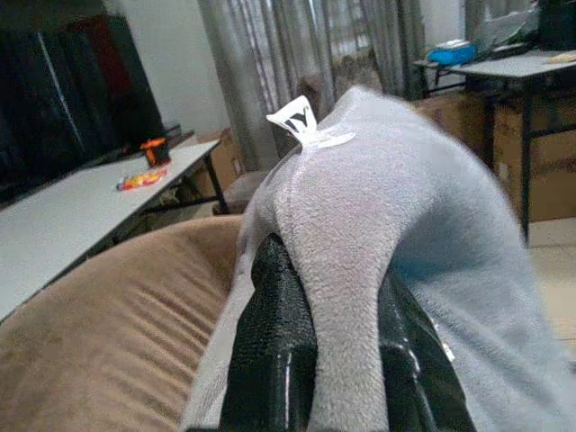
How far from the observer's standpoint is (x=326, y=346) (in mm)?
61

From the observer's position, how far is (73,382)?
439 millimetres

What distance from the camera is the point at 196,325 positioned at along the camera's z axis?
2.150ft

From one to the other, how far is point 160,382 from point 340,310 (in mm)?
542

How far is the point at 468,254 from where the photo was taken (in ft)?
0.358

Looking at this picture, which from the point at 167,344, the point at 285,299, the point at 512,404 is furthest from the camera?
the point at 167,344

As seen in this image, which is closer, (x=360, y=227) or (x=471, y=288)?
(x=360, y=227)

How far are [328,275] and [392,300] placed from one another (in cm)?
1.3

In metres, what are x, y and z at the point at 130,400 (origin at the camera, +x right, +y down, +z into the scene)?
(-0.203, 0.234, 0.465)

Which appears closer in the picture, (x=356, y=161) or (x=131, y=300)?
(x=356, y=161)

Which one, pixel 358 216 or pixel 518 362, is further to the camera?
pixel 518 362

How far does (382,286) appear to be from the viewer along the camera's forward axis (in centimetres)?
6.8

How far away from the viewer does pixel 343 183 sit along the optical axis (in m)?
0.079

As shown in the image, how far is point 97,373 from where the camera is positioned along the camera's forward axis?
46.5 cm

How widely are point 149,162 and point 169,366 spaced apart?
0.905m

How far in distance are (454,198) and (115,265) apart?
660 mm

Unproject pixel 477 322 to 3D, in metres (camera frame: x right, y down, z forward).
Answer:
(0.054, 0.031, 0.106)

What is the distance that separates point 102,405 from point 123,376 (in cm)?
5.1

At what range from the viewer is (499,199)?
12.3 cm

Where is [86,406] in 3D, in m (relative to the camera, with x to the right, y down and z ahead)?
(-0.235, 0.219, 0.423)

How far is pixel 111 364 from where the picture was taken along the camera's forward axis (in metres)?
0.486

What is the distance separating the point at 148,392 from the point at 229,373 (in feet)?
1.676

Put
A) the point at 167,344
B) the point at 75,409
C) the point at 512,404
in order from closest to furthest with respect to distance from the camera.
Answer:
the point at 512,404 → the point at 75,409 → the point at 167,344
